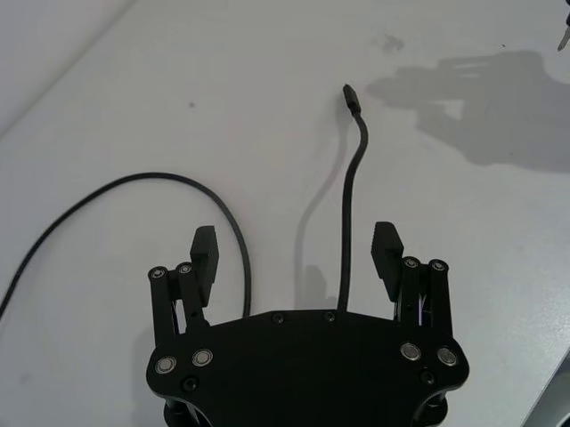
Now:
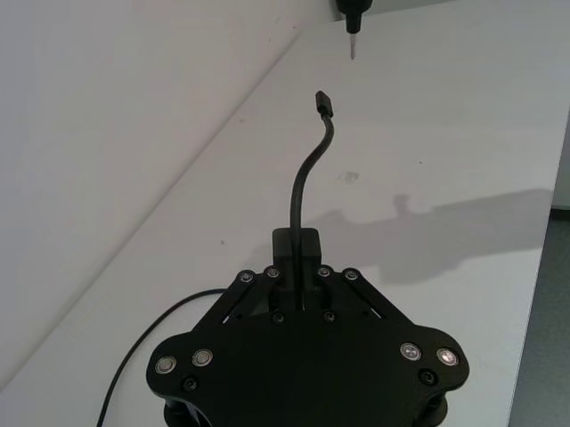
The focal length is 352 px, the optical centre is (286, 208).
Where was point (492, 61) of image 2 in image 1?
out of view
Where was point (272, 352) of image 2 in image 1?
on the gripper
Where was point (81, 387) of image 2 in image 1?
[39, 261]
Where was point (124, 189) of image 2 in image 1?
[101, 14]
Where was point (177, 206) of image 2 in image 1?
[171, 50]
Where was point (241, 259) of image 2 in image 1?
[243, 138]
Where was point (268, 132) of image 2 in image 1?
out of view
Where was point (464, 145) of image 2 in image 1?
out of view
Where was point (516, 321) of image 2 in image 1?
out of view
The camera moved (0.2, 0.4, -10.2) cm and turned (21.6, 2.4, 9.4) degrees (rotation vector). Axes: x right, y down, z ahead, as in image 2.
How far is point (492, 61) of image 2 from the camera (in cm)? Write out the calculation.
In image 1: out of view, so can't triangulate
Depth ≈ 50.5 cm
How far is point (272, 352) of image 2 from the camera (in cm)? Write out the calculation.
In image 1: it moves with the camera, so can't triangulate
Depth ≈ 10.1 cm
